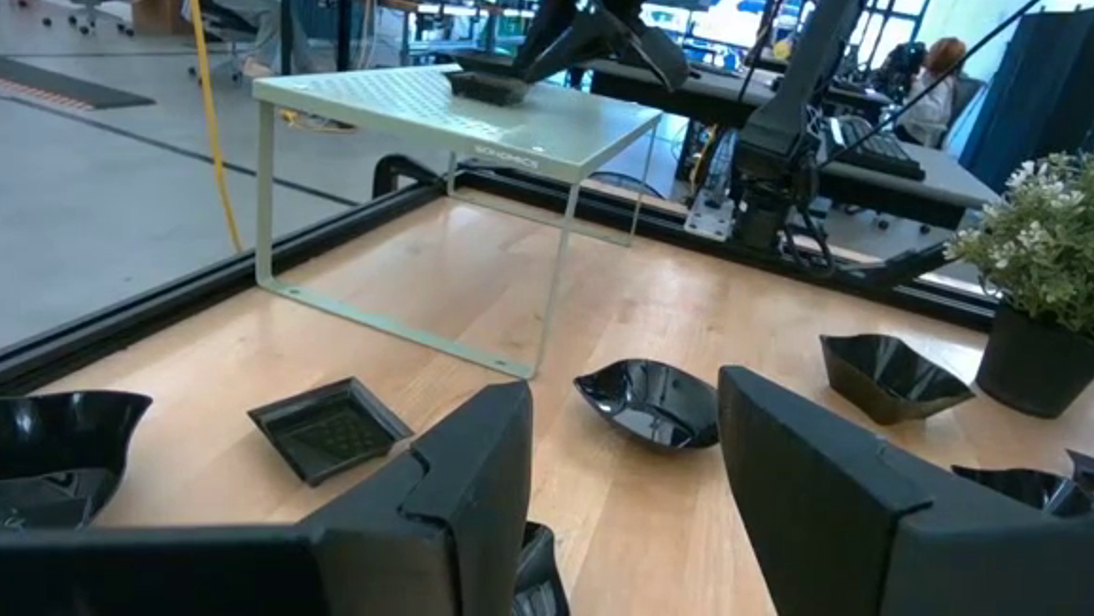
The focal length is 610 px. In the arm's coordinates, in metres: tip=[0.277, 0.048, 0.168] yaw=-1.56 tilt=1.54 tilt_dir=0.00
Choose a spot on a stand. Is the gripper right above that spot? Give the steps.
Stand: pixel (463, 121)
Going straight down, the gripper lands: below the picture
Error right in the picture ≈ -0.075 m
Error up in the picture ≈ 0.316 m
Picture right, in the arm's axes = (cos(yaw), sin(yaw)) = (cos(-1.56), sin(-1.56)) = (0.011, -1.000)
Picture up, in the arm's axes = (-sin(yaw), cos(yaw)) = (1.000, 0.011)
Move = error right × picture right + error up × picture up = -0.075 × (0.011, -1.000) + 0.316 × (1.000, 0.011) = (0.315, 0.078) m
Goal = tip + move = (0.277, 0.048) + (0.315, 0.078) = (0.592, 0.126) m
Distance to move = √(0.315² + 0.078²) = 0.325 m
Lined up (within 0.02 m)? 0.325 ≥ 0.02, so no
